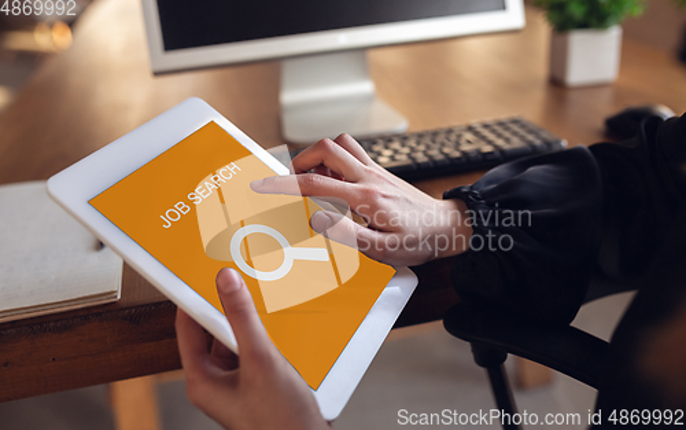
Edge to edge, the tablet near (x=243, y=231) spans 14cm.
The actual length of the tablet near (x=243, y=231) is close to 27cm.
Width-wise, the white flower pot comes in at 10cm.
In the real scene, the monitor stand near (x=332, y=99) and the white flower pot near (x=586, y=57) are separated by 36cm, point to point.
